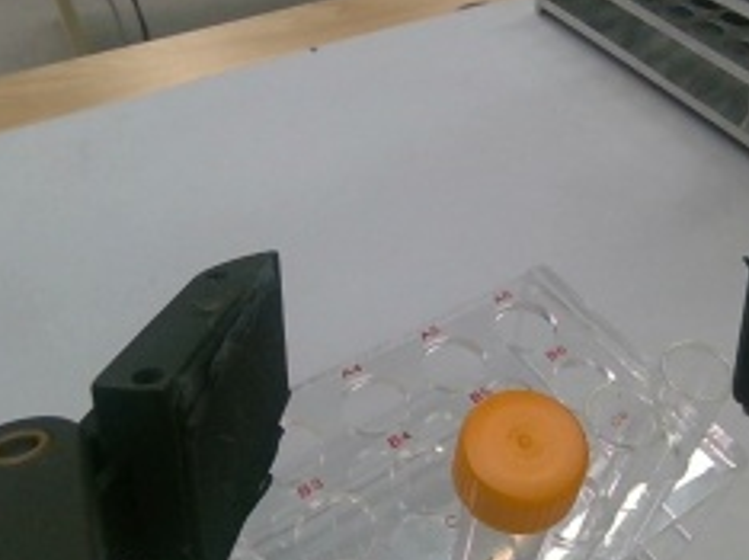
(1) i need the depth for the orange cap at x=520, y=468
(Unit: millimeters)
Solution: 105 mm
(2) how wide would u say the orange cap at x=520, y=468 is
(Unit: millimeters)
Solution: 20 mm
